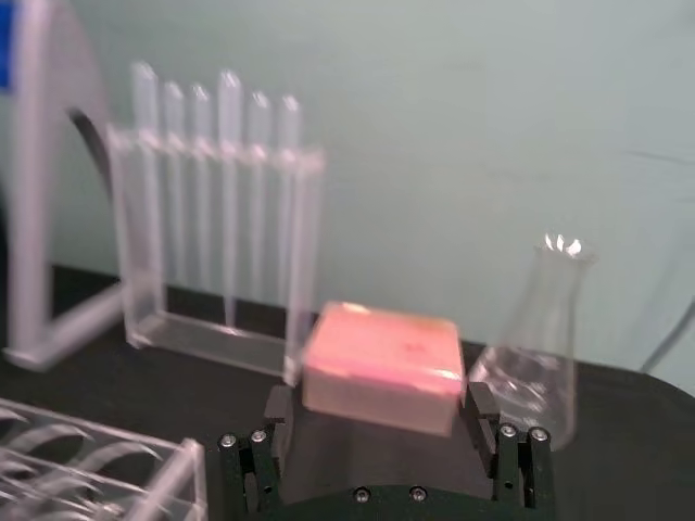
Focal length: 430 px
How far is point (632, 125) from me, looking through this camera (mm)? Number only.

619

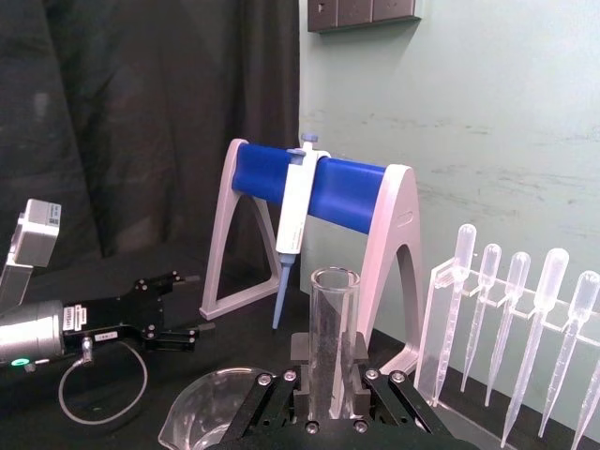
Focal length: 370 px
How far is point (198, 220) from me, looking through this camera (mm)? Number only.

908

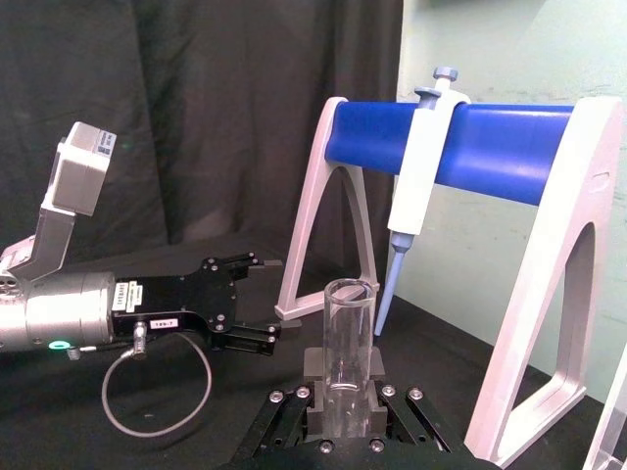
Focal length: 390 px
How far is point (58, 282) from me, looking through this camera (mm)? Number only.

288

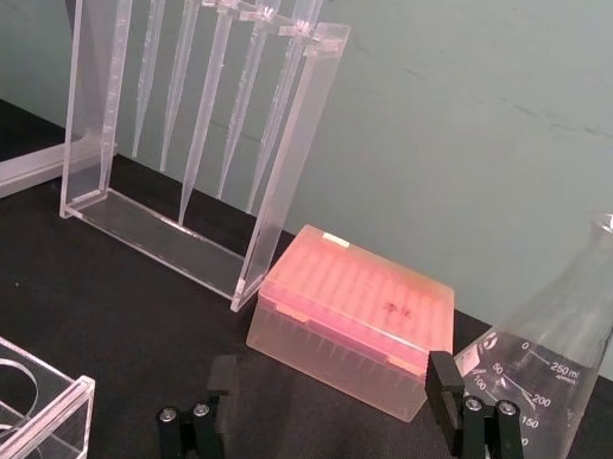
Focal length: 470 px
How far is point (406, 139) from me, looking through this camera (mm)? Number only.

674

